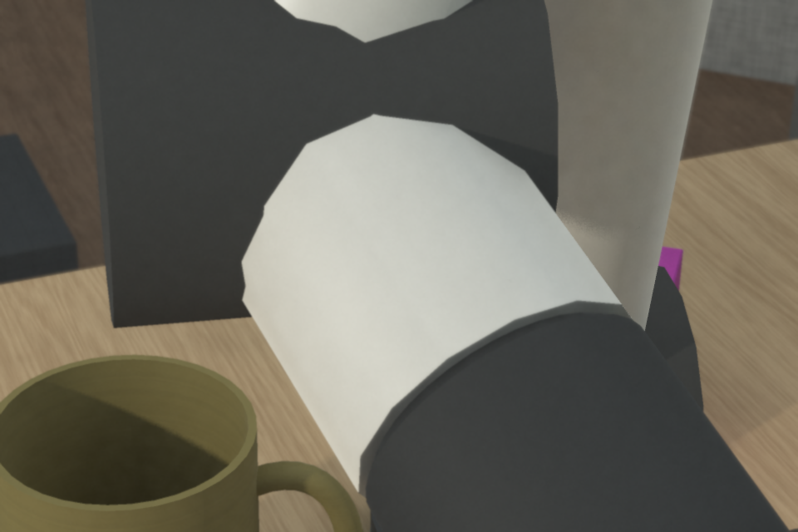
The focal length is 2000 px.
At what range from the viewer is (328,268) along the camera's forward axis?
32.7 centimetres

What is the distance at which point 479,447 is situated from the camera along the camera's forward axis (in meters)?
0.305

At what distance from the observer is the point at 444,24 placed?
1.115ft

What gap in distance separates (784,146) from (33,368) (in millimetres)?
446

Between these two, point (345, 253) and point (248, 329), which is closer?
point (345, 253)

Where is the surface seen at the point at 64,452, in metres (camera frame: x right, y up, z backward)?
(-0.120, -0.067, -0.719)

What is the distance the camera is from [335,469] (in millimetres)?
845

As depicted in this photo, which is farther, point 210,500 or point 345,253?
point 210,500

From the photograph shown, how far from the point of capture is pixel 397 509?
0.316 m

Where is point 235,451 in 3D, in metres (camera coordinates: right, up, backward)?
(-0.058, -0.065, -0.706)

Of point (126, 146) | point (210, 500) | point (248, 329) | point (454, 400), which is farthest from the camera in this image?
point (248, 329)

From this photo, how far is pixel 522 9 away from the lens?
1.125ft

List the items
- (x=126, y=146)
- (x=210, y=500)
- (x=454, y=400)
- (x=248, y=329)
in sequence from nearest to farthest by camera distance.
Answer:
(x=454, y=400), (x=126, y=146), (x=210, y=500), (x=248, y=329)

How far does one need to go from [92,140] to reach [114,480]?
2.449 metres

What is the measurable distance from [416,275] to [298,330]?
0.025 meters

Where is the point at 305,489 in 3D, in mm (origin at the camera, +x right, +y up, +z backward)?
(-32, -76, -681)

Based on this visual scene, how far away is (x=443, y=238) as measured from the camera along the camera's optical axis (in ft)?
1.056

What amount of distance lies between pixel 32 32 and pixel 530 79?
3244 mm

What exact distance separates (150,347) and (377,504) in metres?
0.612

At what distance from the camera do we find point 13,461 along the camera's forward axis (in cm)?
69.7

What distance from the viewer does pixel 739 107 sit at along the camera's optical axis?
3.282 m

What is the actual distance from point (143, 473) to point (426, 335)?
1.434 ft

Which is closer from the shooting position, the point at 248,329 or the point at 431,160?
the point at 431,160
